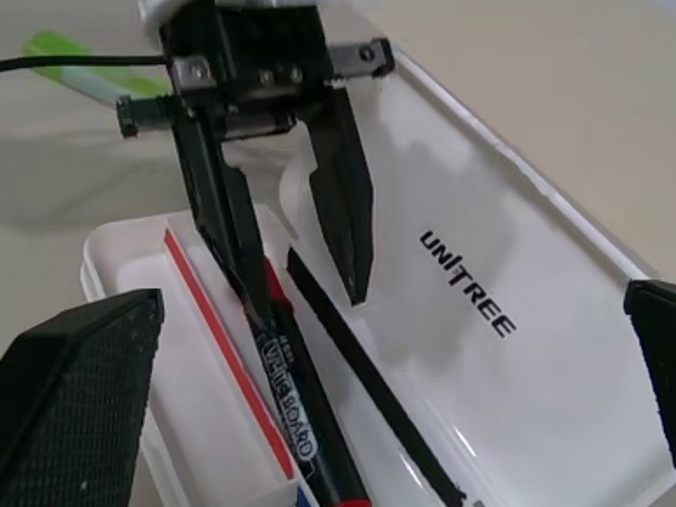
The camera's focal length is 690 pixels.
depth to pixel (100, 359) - 0.079 m.
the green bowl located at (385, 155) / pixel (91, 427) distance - Not in frame.
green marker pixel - (95, 81)
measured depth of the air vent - Not in view.
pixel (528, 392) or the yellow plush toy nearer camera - Not in this picture.
